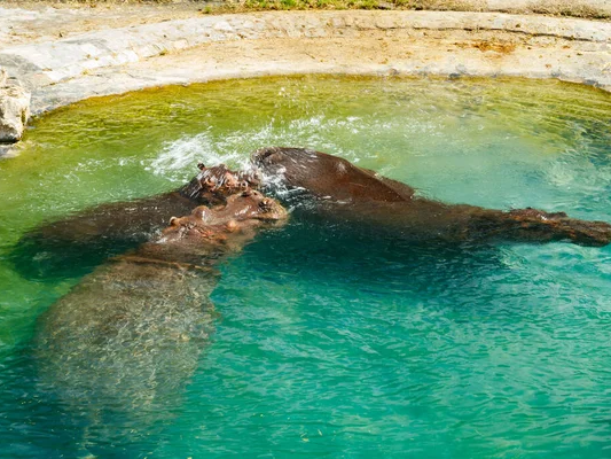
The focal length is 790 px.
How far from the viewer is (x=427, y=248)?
24.8ft

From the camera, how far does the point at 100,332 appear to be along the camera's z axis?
233 inches

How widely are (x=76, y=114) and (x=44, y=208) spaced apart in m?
3.47

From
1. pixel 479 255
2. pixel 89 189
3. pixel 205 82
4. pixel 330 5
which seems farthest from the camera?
pixel 330 5

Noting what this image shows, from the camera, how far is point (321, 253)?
7.60 m

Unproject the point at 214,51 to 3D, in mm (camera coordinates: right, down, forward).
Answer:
(-1663, -3272, 14457)

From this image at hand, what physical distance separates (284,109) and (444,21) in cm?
531

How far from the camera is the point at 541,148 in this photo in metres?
10.6

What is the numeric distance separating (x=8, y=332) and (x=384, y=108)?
7.27 metres

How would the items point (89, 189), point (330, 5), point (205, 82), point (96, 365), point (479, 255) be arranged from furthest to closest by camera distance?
point (330, 5)
point (205, 82)
point (89, 189)
point (479, 255)
point (96, 365)

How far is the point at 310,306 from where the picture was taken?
6.74 m

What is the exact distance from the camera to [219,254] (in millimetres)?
7440

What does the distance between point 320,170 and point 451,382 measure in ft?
10.7

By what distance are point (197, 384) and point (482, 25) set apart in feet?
38.6

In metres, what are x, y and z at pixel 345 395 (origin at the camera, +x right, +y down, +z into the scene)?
(0.29, 1.18, 5.60)

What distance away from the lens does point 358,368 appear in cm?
590

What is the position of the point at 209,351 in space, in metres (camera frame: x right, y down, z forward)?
(-0.74, 0.94, 6.06)

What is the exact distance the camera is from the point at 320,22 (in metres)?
15.6

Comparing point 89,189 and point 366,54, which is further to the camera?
point 366,54

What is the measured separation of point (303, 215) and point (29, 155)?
4146 millimetres

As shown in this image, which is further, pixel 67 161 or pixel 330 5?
pixel 330 5

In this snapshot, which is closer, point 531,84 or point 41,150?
point 41,150

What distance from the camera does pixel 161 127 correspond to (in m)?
11.1
